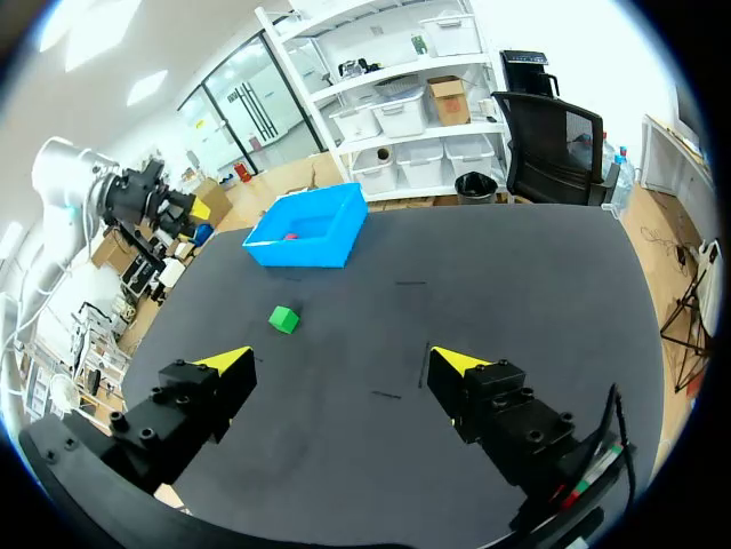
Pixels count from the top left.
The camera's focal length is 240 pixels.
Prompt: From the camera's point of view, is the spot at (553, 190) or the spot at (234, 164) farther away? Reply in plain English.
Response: The spot at (234, 164) is further away.

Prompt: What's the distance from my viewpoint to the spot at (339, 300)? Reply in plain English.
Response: It's 14.6 inches away.

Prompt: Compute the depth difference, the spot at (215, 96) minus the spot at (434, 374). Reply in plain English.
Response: The spot at (215, 96) sits 108.5 inches further back.

